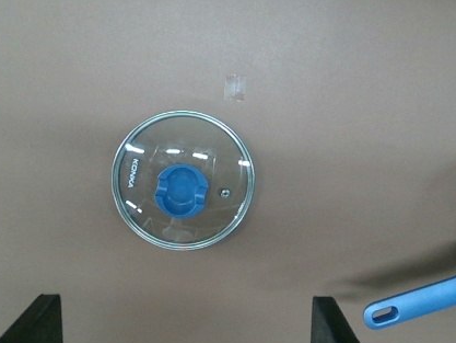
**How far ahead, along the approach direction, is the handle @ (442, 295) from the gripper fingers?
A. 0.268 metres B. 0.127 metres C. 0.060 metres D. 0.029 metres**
A. 0.268 metres

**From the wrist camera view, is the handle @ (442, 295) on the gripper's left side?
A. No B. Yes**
A. No

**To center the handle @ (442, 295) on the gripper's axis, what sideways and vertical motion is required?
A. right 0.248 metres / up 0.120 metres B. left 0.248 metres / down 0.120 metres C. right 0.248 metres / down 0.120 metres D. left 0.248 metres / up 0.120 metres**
C. right 0.248 metres / down 0.120 metres

